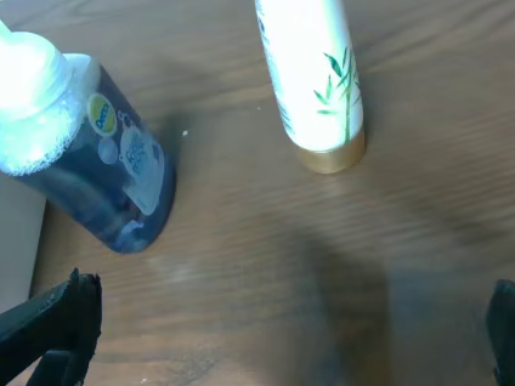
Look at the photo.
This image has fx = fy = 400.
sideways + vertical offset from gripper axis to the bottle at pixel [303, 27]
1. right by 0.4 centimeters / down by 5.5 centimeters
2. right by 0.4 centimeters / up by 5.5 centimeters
2. right by 0.4 centimeters / up by 5.5 centimeters
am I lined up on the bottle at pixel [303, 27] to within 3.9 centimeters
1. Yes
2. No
2. No
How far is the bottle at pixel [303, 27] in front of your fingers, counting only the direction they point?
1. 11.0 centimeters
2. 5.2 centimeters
1. 11.0 centimeters
